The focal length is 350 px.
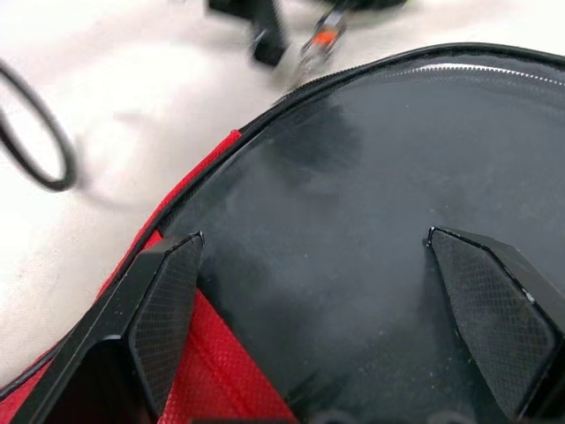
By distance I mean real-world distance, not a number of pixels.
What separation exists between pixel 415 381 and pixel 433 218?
0.049 meters

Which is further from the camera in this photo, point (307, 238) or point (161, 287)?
point (307, 238)

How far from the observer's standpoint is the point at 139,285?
0.068m

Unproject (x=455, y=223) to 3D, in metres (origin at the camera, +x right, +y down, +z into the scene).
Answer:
(0.055, 0.003, 0.108)

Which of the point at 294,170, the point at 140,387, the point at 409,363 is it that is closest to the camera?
the point at 140,387

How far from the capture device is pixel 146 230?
0.112m

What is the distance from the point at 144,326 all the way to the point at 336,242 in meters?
0.063

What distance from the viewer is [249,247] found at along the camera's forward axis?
109 mm

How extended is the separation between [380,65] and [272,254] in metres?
0.095

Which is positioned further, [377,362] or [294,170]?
[294,170]

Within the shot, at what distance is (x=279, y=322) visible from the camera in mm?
95

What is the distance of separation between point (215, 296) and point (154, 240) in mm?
28

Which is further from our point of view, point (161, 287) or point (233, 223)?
point (233, 223)

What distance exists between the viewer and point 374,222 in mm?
110

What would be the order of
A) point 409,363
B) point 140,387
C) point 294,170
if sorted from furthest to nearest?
point 294,170 → point 409,363 → point 140,387

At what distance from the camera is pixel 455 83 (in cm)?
13.7

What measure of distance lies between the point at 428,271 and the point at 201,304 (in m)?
0.066

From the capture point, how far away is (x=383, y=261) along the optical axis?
104mm

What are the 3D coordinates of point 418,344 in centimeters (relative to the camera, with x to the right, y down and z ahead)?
(3.7, 3.5, 9.1)

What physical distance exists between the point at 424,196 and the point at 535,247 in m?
0.035

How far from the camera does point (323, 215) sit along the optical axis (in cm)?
11.3

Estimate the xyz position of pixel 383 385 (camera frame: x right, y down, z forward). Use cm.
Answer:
(2.6, 4.3, 8.5)

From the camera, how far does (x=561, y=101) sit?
12.6 cm
